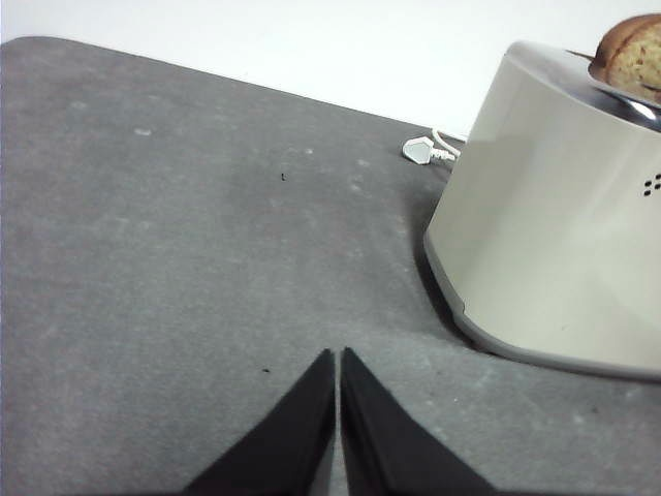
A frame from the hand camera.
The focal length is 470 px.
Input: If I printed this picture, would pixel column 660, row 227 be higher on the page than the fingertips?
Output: yes
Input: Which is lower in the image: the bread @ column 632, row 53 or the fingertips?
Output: the fingertips
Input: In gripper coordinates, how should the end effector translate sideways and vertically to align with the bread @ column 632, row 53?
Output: right by 7.5 inches; up by 3.3 inches
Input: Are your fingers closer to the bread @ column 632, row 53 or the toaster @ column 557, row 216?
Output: the toaster
